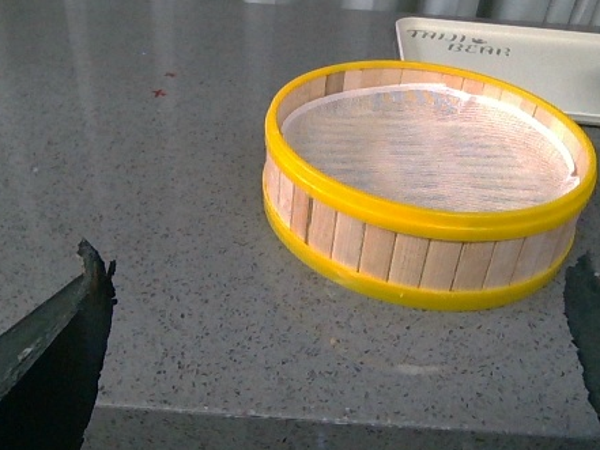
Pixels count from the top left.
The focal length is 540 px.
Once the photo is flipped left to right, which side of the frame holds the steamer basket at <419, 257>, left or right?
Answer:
left
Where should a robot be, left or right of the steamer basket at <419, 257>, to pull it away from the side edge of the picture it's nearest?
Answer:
left
